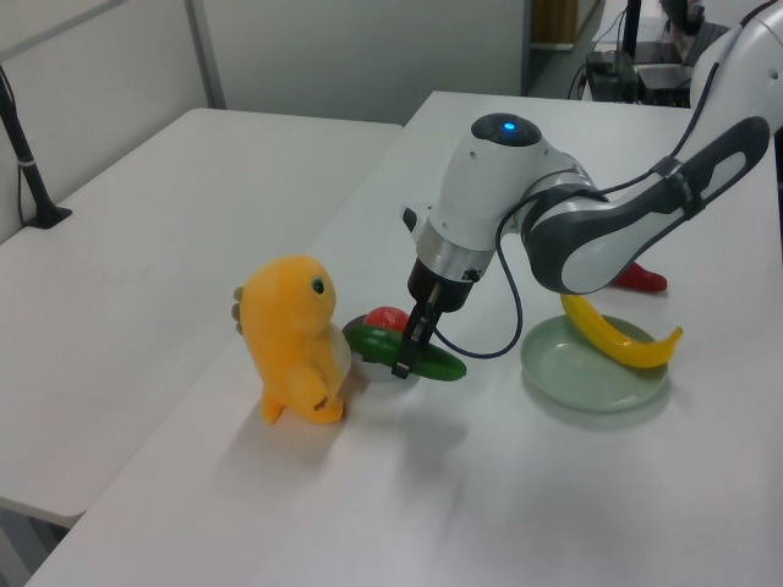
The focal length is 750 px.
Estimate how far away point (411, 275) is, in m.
0.89
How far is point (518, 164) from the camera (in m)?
0.75
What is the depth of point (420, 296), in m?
0.87
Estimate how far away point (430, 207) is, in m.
0.88
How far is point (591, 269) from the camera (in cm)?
73.8
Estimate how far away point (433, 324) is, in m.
0.91
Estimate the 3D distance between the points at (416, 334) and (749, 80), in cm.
43.4
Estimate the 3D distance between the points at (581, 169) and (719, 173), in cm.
14.4
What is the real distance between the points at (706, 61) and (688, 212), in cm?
15.5
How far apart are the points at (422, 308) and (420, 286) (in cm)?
2.8
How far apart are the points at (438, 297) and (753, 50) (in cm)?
40.6
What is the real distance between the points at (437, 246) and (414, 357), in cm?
14.9
